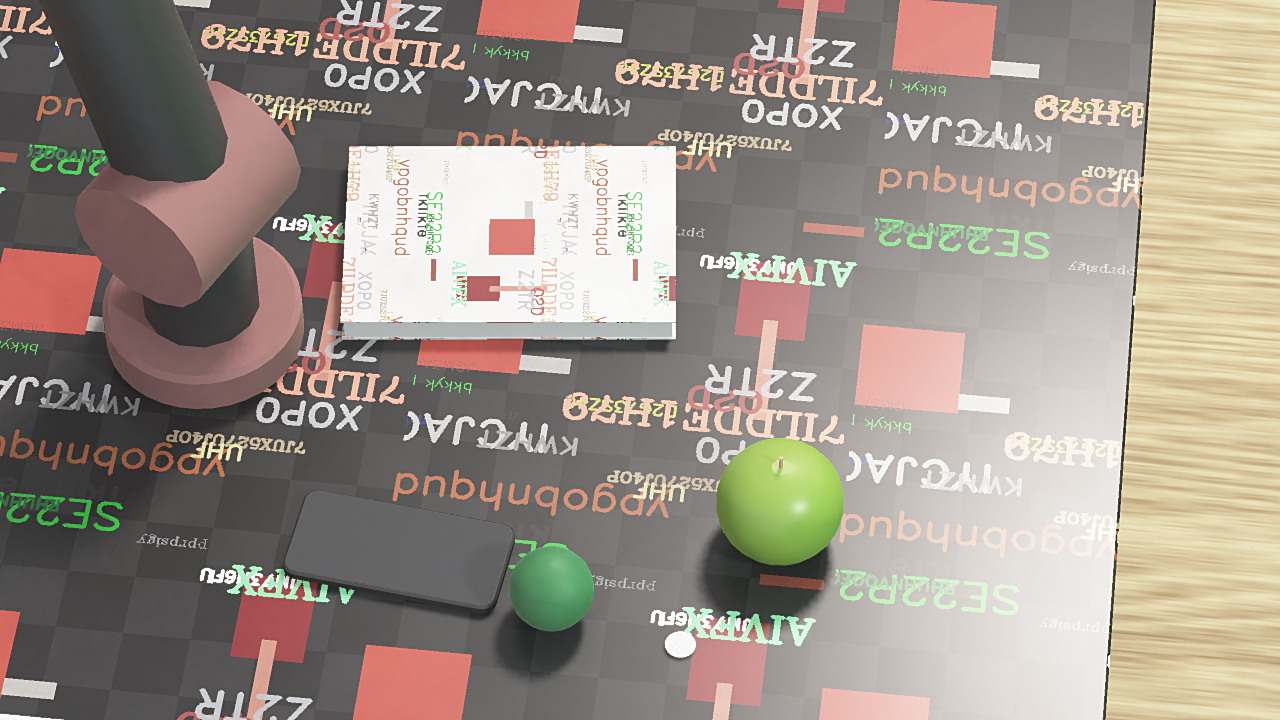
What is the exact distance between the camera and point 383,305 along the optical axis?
10.767 ft

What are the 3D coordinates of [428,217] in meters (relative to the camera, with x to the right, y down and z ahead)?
(-0.144, -0.097, 3.327)

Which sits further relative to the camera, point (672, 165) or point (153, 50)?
point (672, 165)

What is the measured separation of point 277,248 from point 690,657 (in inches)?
17.18

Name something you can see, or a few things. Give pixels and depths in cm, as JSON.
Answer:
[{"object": "coin", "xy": [680, 645], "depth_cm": 313.6}, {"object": "book", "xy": [510, 243], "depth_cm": 331.3}]

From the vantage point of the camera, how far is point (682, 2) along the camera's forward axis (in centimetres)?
346.9

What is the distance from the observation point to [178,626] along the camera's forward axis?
3.149 meters

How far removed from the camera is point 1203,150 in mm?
4179

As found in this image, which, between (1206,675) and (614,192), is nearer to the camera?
(614,192)

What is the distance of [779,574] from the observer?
317.1 centimetres

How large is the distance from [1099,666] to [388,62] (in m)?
0.693

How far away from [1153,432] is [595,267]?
84.0cm

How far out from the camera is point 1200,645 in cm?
387.3

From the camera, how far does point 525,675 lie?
3.125 m

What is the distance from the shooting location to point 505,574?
10.407 feet

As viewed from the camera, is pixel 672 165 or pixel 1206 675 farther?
pixel 1206 675

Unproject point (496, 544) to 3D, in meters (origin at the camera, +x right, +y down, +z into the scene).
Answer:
(-0.093, 0.120, 3.176)

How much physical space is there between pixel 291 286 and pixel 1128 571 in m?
0.923
